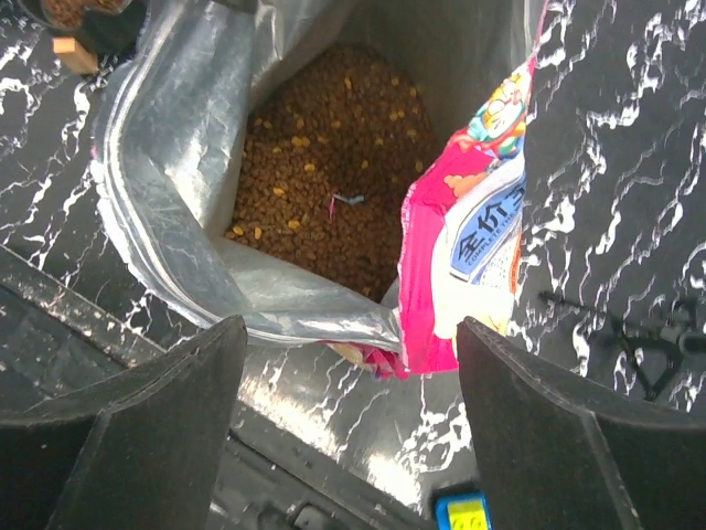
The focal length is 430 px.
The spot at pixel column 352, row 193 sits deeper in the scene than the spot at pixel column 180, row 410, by 26.6cm.
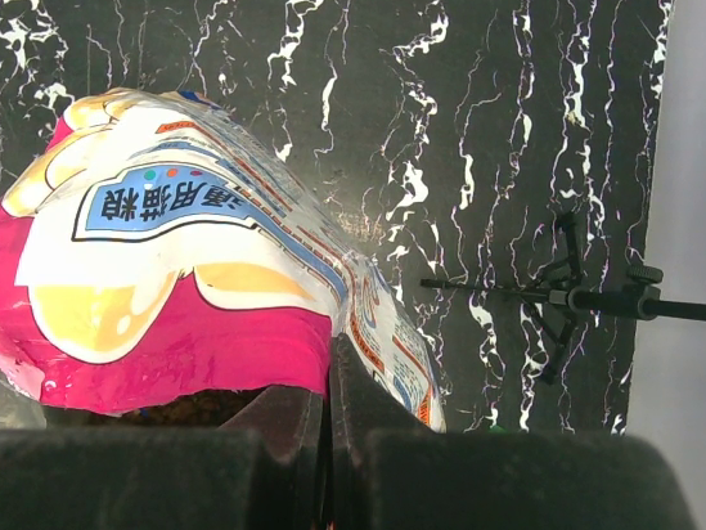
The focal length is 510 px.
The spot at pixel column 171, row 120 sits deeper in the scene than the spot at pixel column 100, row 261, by 4.1cm.
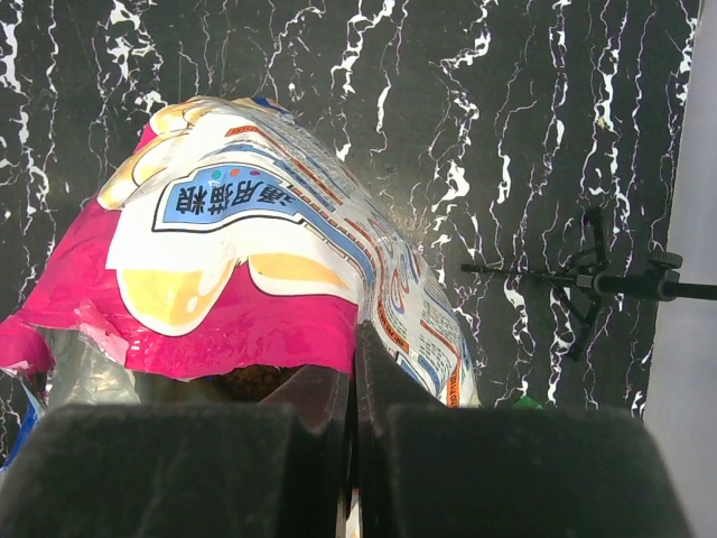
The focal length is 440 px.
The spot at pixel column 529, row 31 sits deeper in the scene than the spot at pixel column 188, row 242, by 31.4cm.
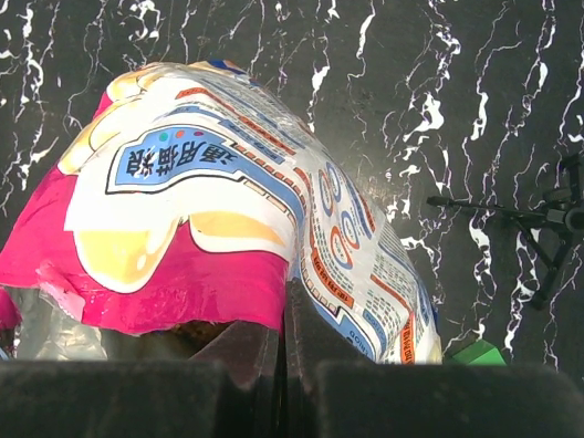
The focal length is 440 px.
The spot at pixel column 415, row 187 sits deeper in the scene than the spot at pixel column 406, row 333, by 23.3cm.
